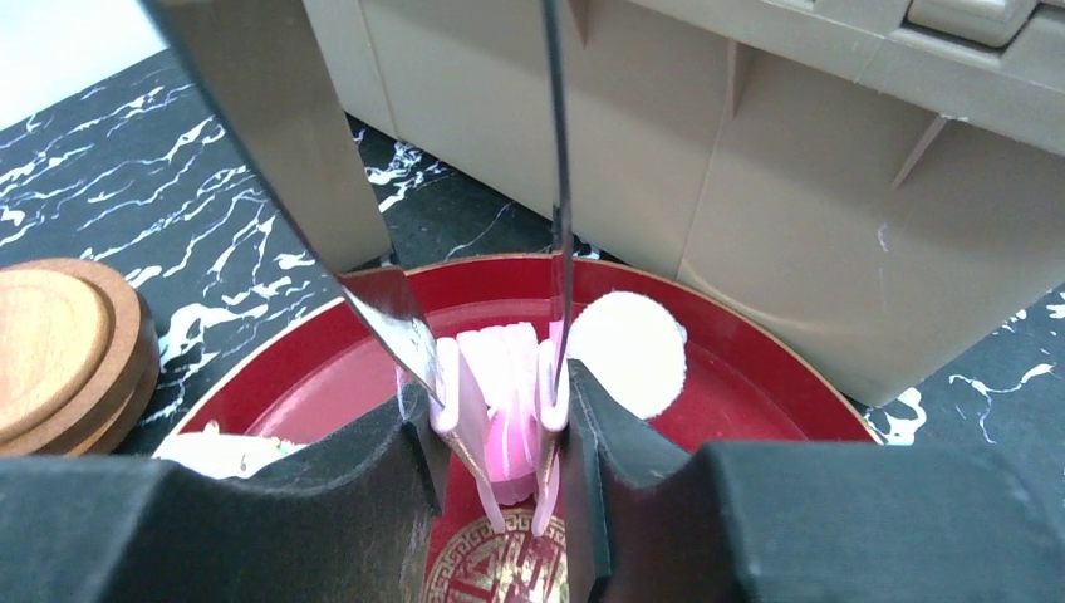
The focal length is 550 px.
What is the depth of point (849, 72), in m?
0.129
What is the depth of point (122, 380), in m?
0.226
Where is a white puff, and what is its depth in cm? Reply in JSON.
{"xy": [627, 333], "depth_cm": 23.2}
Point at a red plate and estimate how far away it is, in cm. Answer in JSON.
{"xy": [315, 377], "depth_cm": 25.5}
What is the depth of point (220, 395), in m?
0.228
